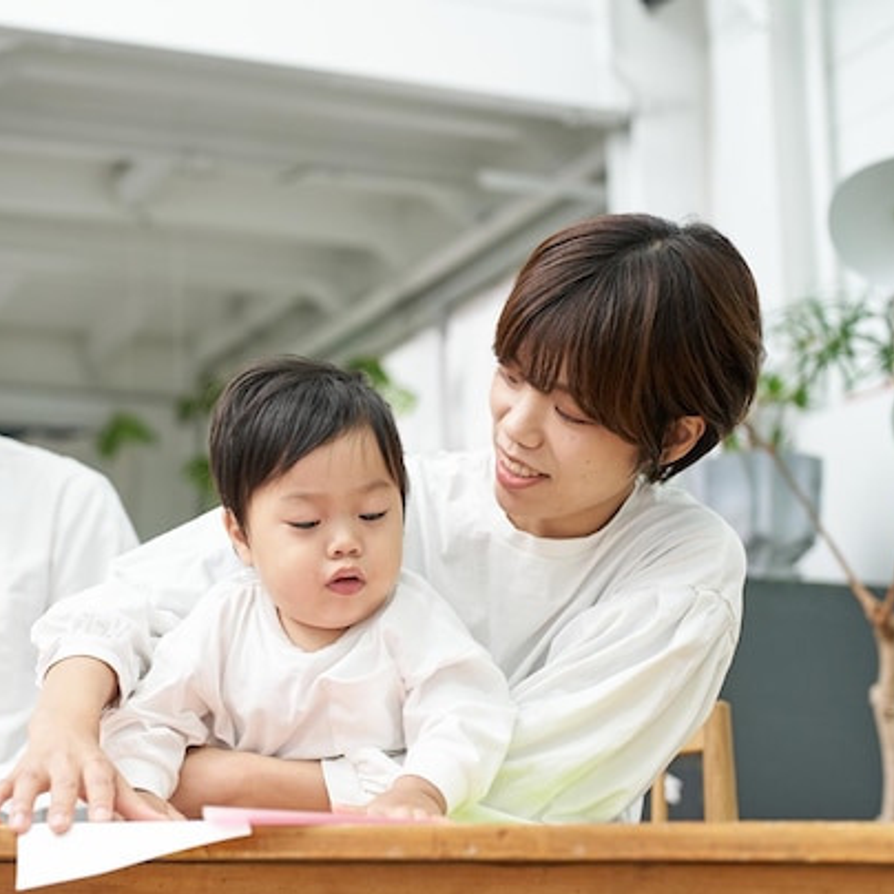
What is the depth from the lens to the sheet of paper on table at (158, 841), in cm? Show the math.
Opposite edges: (19, 889), (405, 820)
Real size parallel to the image plane ≈ 21.4 cm
Size in the image = √((405 - 19)² + (889 - 820)²) = 392 px
Focal length ≈ 1670 px
Distance from the camera = focal length × real size / size in the image = 1670 × 21.4 / 392 = 91.2 cm
